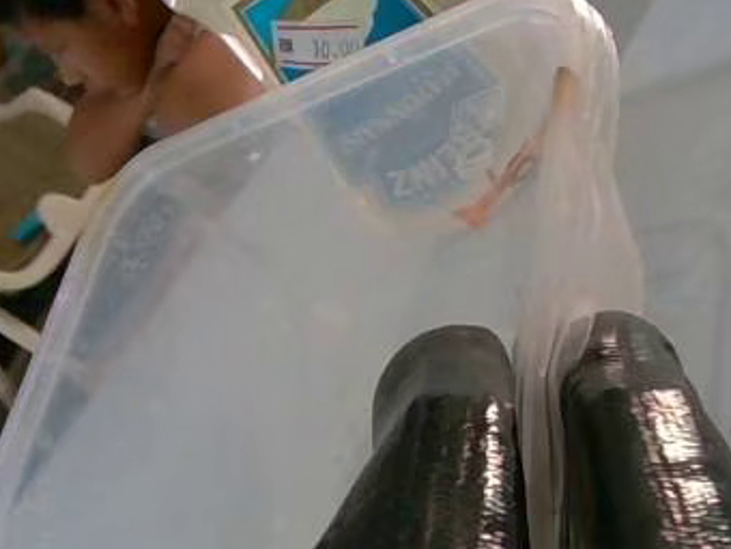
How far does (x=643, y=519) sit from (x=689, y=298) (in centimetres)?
11.2

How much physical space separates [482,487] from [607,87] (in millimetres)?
79

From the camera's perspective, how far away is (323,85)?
187mm

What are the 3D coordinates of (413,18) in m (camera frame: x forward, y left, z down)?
(0.207, -0.012, -0.060)

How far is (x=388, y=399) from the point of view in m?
0.080

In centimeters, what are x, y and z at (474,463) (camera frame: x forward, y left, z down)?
(6.8, -0.9, 1.5)

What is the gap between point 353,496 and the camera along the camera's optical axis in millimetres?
70

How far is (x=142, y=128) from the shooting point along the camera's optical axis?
3.288 feet

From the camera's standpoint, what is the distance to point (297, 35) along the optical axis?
0.680 feet

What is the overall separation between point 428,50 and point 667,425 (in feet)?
0.367

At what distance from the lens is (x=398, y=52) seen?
17.1cm

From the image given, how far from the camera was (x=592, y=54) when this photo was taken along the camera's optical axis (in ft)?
0.411

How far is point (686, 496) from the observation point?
62mm

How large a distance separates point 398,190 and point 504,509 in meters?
0.152

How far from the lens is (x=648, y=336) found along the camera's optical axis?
83 mm

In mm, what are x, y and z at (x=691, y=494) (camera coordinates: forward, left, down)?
(62, -24, 17)
